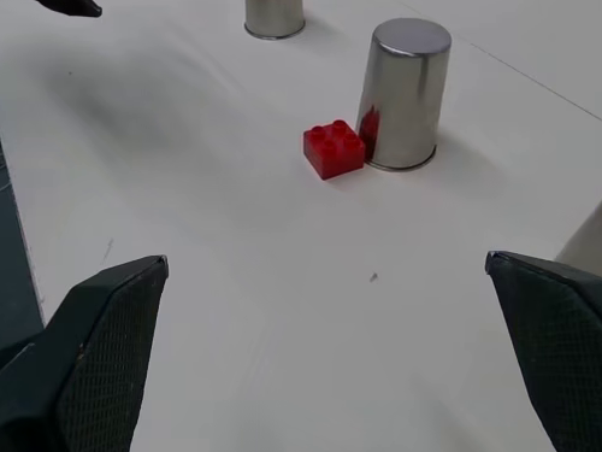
Operator: distance camera the point at <342, 122>
Robot: 0.318 m or so.
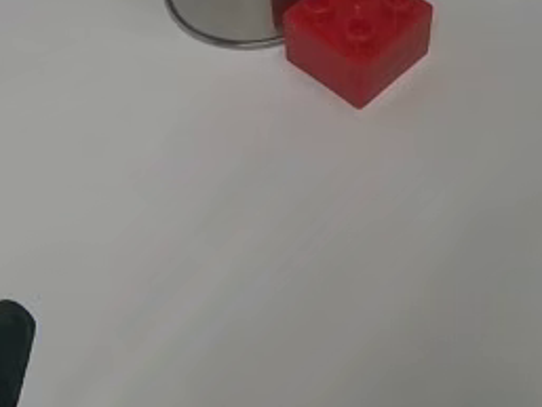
Operator: distance camera the point at <416, 100>
Robot: 0.251 m or so.
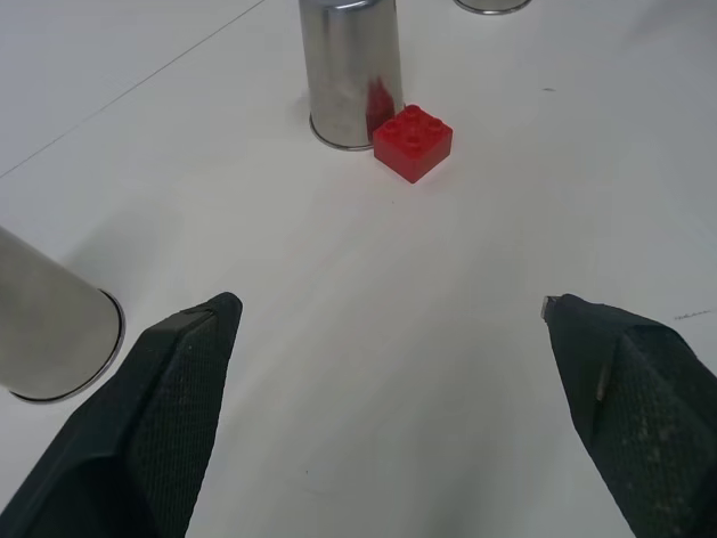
Operator: distance camera the point at <667, 524>
Robot: 0.063 m or so.
